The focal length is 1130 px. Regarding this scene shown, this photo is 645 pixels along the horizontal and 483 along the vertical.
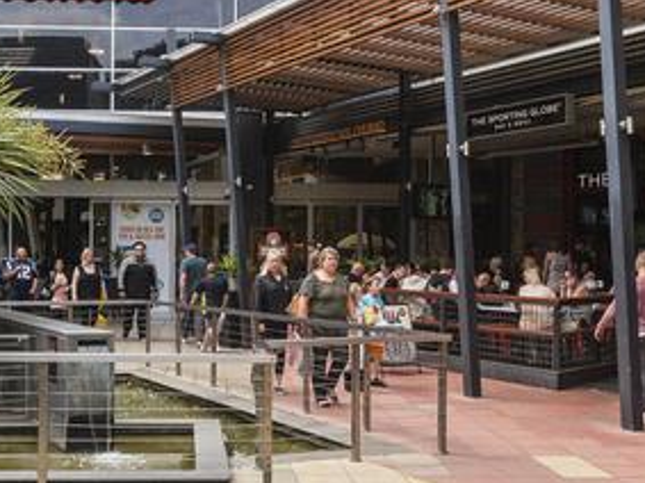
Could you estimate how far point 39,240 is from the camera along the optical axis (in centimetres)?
2295

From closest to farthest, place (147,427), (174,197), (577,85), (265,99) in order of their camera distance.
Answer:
(147,427)
(577,85)
(265,99)
(174,197)

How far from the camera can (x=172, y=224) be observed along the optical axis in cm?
2274

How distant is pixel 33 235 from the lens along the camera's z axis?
20.8 m

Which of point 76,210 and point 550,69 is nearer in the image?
point 550,69

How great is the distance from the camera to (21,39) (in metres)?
22.8

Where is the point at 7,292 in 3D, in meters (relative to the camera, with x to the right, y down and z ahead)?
(-5.20, 0.85, 18.46)

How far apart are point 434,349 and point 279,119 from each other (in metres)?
8.01

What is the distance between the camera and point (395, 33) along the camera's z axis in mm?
13695

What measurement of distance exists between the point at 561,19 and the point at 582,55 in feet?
4.25

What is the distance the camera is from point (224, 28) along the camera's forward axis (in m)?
16.2

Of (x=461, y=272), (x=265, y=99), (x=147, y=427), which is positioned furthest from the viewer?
(x=265, y=99)

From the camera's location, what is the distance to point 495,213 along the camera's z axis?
2479 centimetres

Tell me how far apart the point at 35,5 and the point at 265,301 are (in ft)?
42.8

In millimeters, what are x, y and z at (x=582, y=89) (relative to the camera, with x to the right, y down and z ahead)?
(3236, -1902, 14432)

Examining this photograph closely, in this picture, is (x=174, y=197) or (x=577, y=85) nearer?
(x=577, y=85)

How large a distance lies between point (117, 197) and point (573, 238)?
911cm

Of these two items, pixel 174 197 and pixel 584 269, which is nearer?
pixel 584 269

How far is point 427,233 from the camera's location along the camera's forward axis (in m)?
25.5

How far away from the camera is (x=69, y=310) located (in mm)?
14868

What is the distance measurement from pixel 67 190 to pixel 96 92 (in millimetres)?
2173

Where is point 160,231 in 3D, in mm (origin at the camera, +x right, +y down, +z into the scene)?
(-3254, -205, 22634)

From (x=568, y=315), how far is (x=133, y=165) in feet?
42.2
